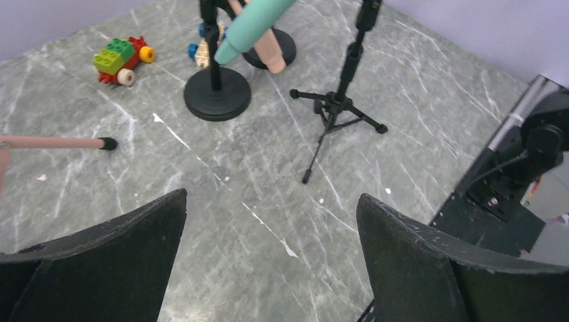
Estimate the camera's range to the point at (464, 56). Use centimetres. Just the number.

63.6

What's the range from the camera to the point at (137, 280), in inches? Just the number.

3.9

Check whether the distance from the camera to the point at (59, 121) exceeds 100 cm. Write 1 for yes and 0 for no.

0

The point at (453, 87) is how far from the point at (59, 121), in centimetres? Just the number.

70.9

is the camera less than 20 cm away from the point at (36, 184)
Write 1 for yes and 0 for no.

0

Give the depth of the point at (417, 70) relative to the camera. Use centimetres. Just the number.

59.7

